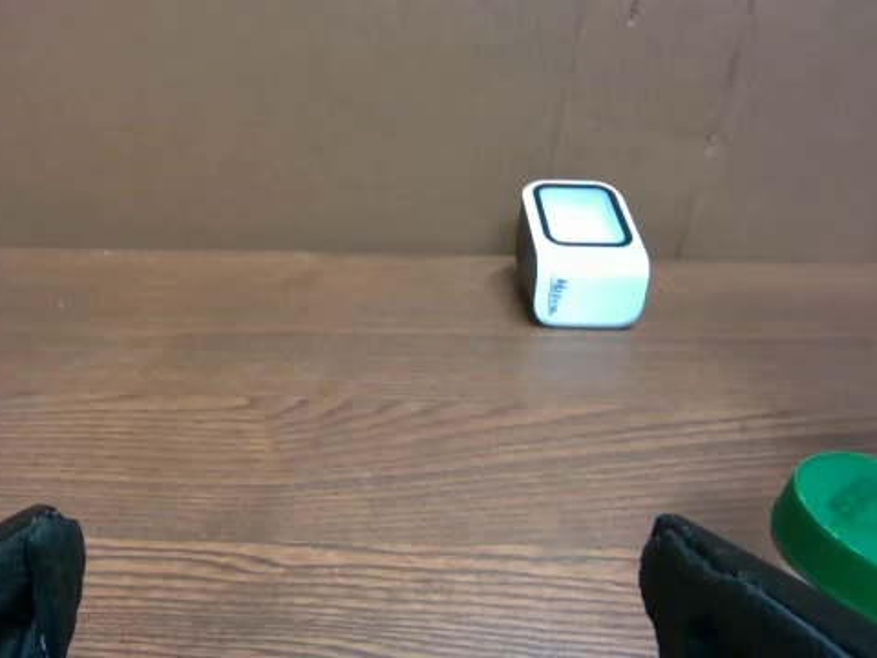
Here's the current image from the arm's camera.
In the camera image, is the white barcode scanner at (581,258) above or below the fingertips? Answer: Above.
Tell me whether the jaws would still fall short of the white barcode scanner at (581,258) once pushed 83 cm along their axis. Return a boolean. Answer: False
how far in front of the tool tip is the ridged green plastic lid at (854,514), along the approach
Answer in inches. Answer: ~3.6 in.
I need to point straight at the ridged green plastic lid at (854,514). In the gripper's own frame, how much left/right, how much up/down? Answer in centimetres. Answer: 18.2 cm to the right; 8.1 cm down.
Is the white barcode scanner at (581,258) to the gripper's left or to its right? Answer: Right.
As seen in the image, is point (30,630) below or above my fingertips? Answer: Below.
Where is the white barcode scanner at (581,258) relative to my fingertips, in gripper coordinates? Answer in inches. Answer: 7.1 in to the right; 3.3 in down; 14.9 in forward.
